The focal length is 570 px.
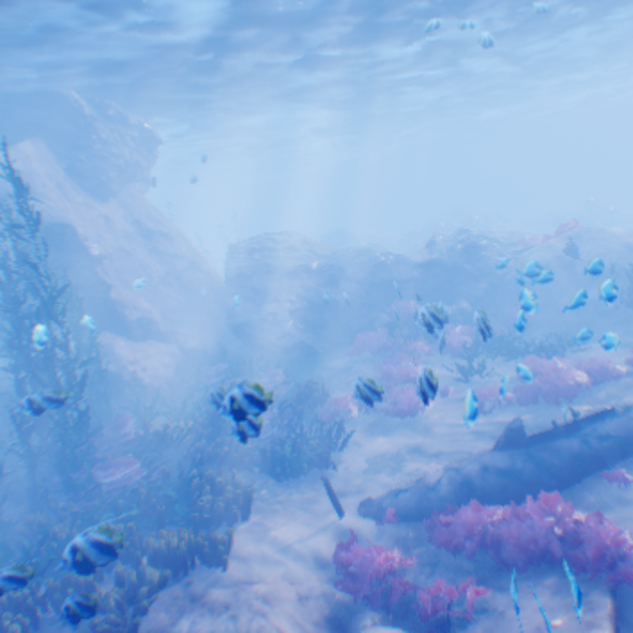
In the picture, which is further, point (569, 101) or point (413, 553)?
point (569, 101)

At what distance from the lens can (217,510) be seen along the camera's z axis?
502 inches

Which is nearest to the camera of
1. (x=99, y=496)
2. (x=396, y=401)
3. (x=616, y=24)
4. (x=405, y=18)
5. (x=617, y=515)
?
(x=617, y=515)

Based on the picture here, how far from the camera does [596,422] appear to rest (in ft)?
35.8

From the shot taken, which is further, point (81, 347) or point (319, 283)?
point (319, 283)

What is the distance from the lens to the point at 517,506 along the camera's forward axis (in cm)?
1014

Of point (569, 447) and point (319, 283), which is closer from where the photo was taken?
point (569, 447)

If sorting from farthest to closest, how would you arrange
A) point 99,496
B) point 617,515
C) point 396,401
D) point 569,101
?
point 569,101 → point 396,401 → point 99,496 → point 617,515

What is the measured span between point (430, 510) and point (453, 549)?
933 mm

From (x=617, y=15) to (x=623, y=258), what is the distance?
1310 centimetres

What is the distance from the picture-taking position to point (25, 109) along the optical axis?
23.1m

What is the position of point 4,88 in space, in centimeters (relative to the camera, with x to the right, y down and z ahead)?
(-1142, -863, 2211)

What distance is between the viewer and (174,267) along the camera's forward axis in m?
26.1

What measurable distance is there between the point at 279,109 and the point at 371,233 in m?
14.0

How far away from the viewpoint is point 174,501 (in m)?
13.3

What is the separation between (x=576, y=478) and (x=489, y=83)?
33.8 m

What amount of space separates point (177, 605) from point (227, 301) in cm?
1454

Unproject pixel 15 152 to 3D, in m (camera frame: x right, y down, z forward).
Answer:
(-10.53, -5.99, 21.45)

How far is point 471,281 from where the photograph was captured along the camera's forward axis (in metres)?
23.9

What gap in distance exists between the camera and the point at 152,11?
54.0ft

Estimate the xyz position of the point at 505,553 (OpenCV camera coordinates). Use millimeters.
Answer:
(3075, 3714, 9449)

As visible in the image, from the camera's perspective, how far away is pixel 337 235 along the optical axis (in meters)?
45.1

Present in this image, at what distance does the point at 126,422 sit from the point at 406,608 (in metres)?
8.97
